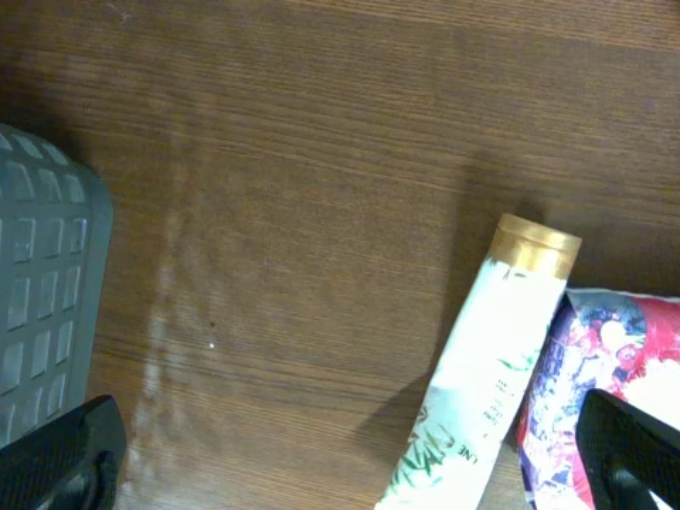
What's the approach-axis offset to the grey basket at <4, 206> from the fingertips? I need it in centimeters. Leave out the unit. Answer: 13.7
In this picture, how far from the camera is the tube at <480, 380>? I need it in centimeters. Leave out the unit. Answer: 27.7
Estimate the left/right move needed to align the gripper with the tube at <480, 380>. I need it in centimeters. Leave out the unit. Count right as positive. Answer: 7.7
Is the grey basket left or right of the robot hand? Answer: left
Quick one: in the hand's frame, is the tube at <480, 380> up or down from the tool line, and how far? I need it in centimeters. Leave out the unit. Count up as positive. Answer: -11.7
